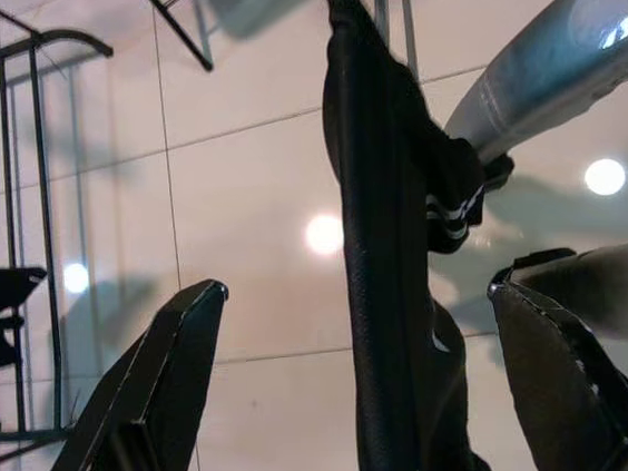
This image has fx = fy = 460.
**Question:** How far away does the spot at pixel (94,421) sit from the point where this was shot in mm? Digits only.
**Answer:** 69

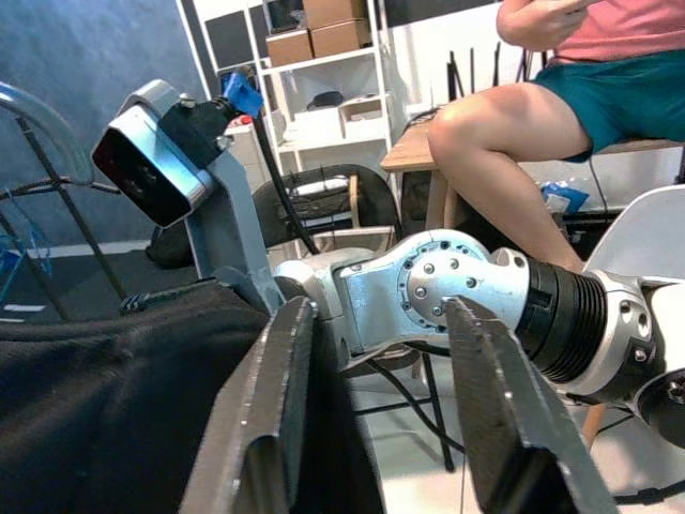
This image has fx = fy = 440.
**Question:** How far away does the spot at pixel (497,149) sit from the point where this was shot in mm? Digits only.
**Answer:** 913

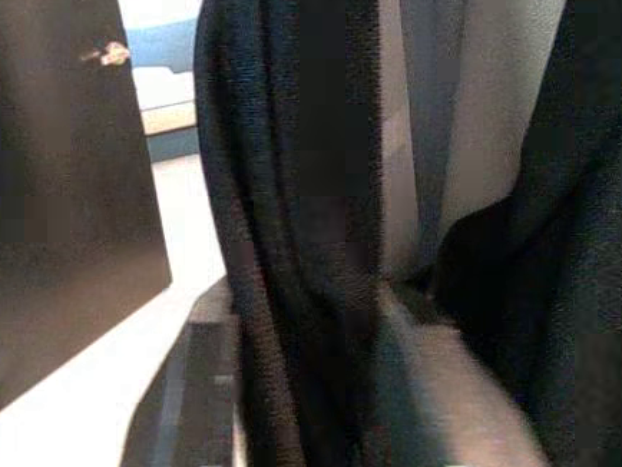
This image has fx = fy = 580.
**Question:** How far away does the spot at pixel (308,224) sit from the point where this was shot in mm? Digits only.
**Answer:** 85

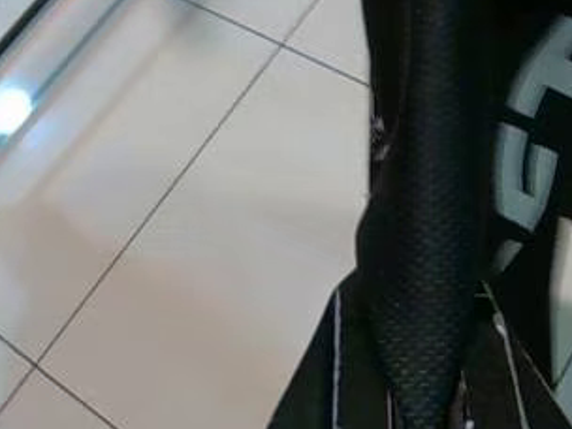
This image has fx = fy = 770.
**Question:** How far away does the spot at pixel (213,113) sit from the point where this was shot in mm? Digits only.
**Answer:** 1039

